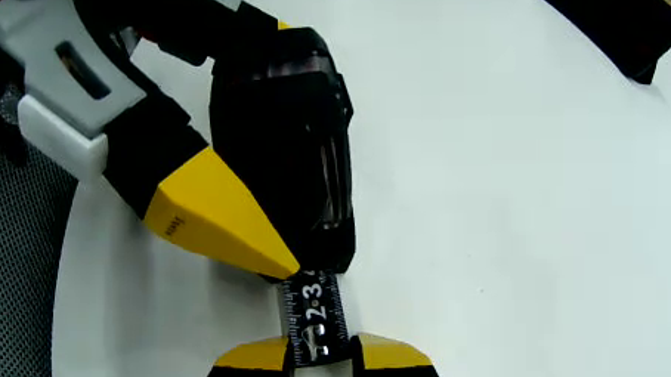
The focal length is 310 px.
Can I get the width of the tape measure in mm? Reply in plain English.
I'd put it at 23mm.

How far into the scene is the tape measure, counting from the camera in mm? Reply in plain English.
The tape measure sits about 112mm away.

